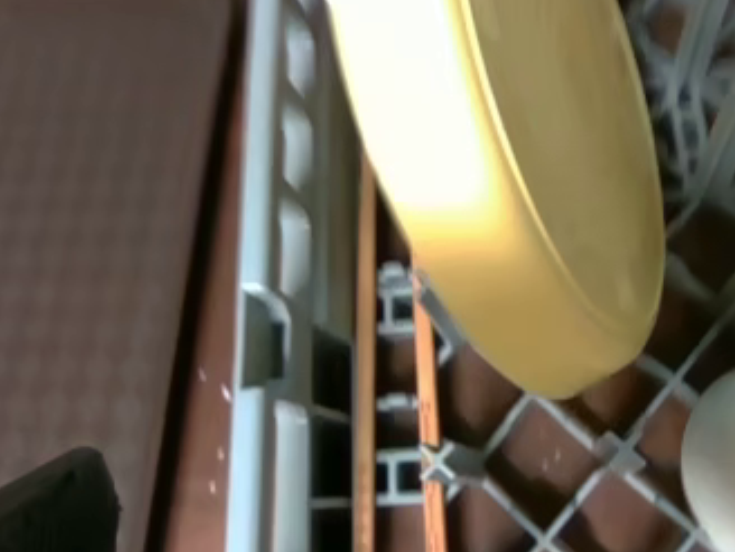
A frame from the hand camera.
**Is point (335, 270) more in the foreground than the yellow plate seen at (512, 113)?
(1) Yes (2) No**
2

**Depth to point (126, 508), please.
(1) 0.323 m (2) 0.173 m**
1

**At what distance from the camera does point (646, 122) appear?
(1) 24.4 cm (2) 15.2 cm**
1

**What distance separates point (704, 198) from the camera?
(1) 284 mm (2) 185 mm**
1

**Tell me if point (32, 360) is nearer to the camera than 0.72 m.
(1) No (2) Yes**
2

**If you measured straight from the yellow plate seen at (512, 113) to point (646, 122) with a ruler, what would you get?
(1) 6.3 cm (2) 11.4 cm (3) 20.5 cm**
2

